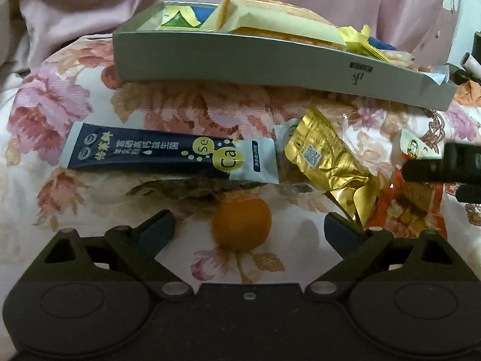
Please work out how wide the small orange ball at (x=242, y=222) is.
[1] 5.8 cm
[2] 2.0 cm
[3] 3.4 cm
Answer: 3
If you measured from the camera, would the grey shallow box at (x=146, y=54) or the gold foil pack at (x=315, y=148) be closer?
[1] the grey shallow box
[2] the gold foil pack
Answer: 1
